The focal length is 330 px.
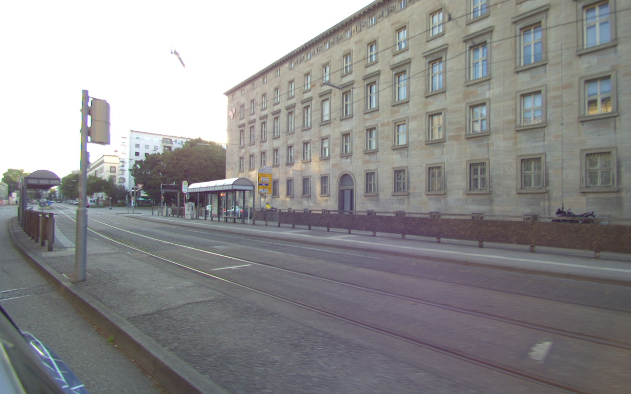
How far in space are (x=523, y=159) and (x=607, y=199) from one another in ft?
16.0

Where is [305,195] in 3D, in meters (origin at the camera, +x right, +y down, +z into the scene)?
(-0.56, -0.06, 39.31)

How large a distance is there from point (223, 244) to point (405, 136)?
824 inches

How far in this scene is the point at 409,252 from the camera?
9.58 meters

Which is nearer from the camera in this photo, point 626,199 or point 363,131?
point 626,199

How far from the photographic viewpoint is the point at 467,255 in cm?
902

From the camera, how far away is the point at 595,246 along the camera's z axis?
8.33m

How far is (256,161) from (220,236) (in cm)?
3361

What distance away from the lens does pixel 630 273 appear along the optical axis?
6570mm

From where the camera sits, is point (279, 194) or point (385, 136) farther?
point (279, 194)

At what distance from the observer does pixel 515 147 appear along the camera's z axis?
21.9 metres

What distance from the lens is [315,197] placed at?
124 ft

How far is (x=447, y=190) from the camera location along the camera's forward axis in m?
25.5

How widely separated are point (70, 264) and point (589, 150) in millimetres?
24617

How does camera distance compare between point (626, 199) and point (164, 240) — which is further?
point (626, 199)

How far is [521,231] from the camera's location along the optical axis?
9.57 metres

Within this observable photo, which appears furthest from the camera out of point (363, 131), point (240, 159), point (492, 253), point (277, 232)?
point (240, 159)

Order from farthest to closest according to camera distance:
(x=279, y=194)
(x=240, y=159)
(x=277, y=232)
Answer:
1. (x=240, y=159)
2. (x=279, y=194)
3. (x=277, y=232)

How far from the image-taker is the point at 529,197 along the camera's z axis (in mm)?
21143

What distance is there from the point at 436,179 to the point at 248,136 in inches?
1265

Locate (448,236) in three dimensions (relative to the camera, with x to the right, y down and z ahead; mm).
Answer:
(4707, 1354, 11167)

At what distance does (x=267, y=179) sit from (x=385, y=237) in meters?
30.4

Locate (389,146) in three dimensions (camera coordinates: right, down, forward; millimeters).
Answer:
(7178, -4345, 29823)
